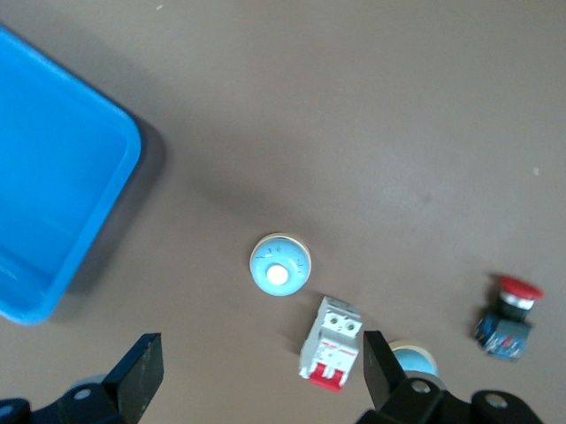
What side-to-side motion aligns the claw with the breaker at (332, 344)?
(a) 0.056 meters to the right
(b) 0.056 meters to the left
a
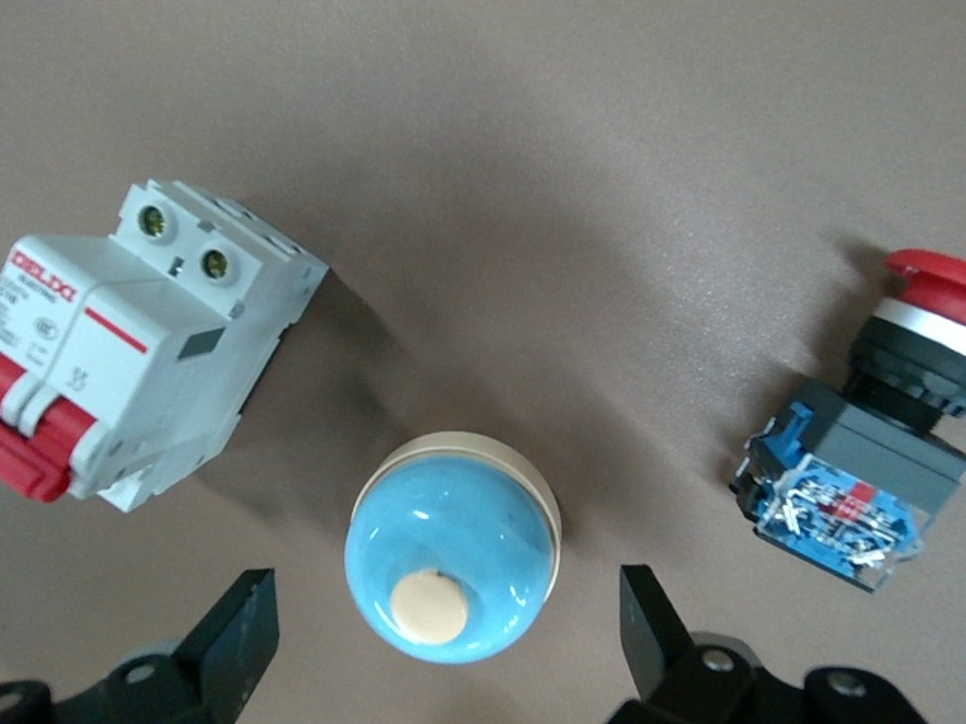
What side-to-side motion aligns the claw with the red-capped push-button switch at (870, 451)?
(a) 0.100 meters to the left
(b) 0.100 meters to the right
b
